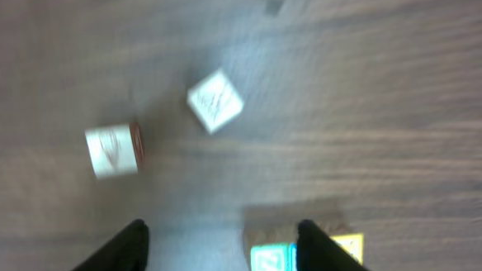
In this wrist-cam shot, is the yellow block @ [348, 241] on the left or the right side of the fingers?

With respect to the fingers, the yellow block @ [348, 241] is located on the right.

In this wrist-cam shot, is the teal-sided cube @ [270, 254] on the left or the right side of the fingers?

With respect to the fingers, the teal-sided cube @ [270, 254] is located on the right.

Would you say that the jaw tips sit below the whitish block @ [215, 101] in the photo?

Yes.

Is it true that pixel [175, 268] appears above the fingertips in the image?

No.

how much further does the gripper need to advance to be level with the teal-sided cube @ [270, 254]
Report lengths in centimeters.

Looking down the gripper's axis, the fingertips are behind the teal-sided cube @ [270, 254] by 7.4 centimeters.

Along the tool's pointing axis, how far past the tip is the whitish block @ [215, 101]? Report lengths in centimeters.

The axial distance from the jaws to the whitish block @ [215, 101] is 10.6 centimeters.

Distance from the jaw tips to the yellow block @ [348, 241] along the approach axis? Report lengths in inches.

The yellow block @ [348, 241] lies ahead of the gripper tips, along the gripper axis, by 3.3 inches.

